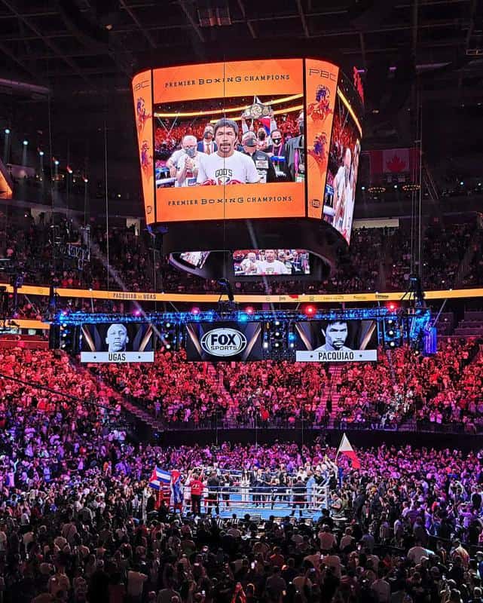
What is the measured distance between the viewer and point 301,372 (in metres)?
35.7

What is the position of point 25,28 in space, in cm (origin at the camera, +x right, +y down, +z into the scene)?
(-548, -695, 2102)

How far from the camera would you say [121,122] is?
2827cm

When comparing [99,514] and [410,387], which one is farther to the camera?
[410,387]

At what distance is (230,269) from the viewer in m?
17.3

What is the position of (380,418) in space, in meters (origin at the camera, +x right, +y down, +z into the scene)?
(5.27, 4.45, 31.39)

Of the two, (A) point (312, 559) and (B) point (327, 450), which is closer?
(A) point (312, 559)

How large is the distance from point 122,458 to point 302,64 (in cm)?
1842

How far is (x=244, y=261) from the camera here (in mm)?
17312

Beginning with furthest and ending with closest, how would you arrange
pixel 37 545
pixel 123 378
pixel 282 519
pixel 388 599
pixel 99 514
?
pixel 123 378, pixel 282 519, pixel 99 514, pixel 37 545, pixel 388 599

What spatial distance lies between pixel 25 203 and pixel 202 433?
1395 centimetres

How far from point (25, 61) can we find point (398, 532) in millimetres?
15365

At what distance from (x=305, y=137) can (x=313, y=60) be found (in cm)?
124

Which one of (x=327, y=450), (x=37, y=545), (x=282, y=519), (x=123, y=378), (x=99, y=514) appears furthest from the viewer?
(x=123, y=378)

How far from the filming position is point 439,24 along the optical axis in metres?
19.1

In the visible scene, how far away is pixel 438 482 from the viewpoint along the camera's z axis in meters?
22.2

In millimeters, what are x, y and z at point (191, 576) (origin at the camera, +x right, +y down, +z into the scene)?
(-635, 3517, 10555)

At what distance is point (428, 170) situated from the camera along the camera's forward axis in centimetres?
4094

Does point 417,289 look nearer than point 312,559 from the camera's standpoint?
No

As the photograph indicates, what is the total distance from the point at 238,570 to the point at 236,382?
78.7ft

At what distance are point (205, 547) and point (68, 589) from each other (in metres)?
3.37

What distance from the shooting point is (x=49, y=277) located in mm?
35969

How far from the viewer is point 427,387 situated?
32.5 m
